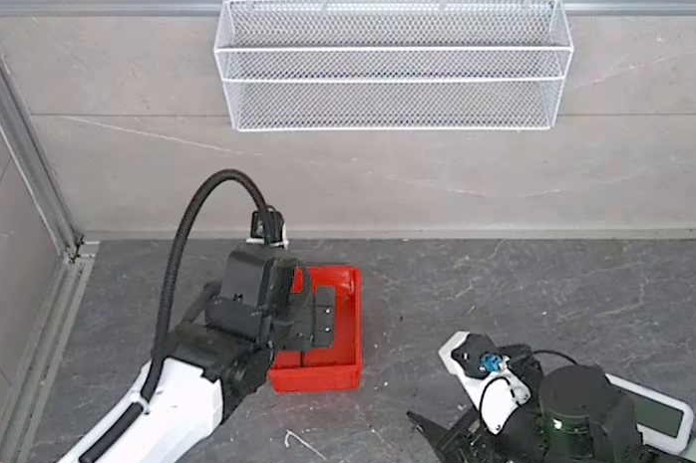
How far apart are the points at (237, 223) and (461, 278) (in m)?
0.398
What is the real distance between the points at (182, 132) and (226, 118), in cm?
19.6
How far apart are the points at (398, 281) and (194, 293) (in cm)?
32.5
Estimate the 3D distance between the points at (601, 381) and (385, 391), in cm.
49.9
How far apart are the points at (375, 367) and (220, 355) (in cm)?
48.2
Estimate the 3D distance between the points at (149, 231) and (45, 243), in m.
0.169
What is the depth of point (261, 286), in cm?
64.2
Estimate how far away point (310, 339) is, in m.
0.782
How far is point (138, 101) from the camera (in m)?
1.071
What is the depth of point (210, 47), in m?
0.867
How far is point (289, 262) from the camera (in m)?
0.663
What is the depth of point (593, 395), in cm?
56.6
